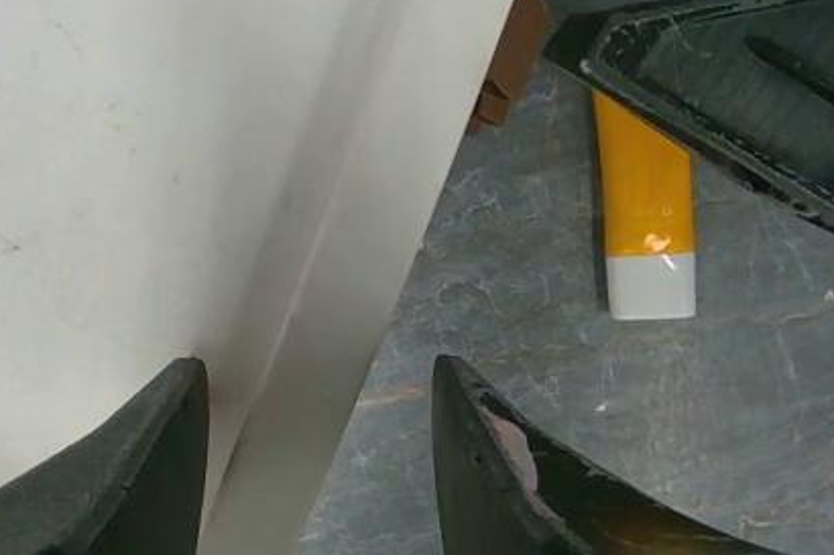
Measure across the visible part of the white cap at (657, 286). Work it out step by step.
Real span ≈ 3.4 cm
Opposite edges: (608, 288), (693, 285)
Span in the image = √((693 - 608)² + (288 - 285)²) = 85 px
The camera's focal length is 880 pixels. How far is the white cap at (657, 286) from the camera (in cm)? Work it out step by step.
Depth = focal length × real span / span in the image = 880 × 3.4 / 85 = 35.2 cm
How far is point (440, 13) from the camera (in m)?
0.133
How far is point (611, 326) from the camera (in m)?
0.381
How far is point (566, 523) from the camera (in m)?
0.079
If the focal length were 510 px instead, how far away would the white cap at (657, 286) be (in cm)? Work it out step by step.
Depth = focal length × real span / span in the image = 510 × 3.4 / 85 = 20.4 cm
